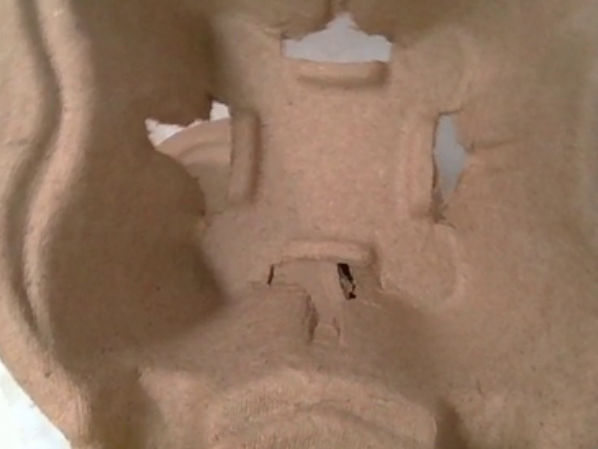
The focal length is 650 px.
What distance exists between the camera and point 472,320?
112 millimetres

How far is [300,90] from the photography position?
13.0 centimetres

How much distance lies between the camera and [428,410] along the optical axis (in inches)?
3.48

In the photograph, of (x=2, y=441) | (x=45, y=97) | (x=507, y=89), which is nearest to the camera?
(x=45, y=97)

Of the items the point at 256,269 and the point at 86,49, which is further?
the point at 256,269

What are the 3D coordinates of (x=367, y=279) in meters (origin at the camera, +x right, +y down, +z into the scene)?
(0.014, 0.011, 0.127)

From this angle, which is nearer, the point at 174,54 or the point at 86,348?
the point at 86,348

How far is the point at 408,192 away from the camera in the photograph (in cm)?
12.8

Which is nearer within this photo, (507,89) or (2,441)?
(507,89)

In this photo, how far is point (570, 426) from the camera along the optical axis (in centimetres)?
9.0

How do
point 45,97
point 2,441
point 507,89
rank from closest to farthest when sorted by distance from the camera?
point 45,97 → point 507,89 → point 2,441

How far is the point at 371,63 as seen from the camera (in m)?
0.129

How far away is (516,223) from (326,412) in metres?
0.047

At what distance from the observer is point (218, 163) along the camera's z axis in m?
0.135

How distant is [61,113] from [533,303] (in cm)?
7.7

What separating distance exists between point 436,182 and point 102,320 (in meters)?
0.070

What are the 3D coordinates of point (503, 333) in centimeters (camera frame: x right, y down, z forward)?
(3.4, 1.8, 10.5)

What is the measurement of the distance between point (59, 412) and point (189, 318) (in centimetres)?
2.9

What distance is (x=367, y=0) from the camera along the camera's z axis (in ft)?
0.388

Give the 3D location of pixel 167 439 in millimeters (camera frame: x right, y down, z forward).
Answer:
(-19, 32, 95)

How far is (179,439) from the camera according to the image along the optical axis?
94 mm
